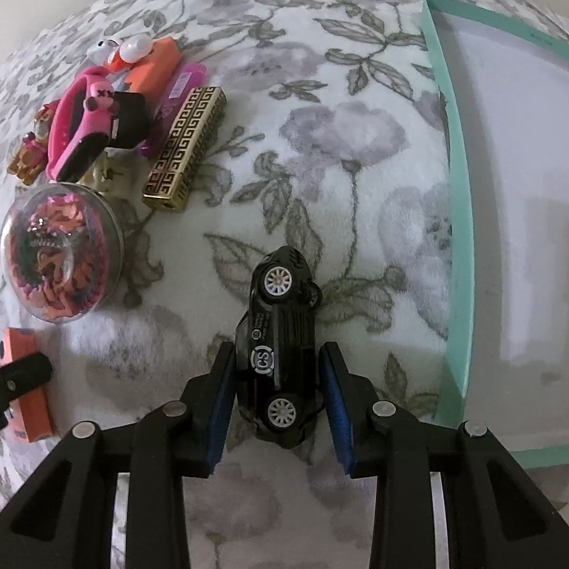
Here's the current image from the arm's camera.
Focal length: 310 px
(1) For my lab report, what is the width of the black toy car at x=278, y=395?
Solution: about 2.9 centimetres
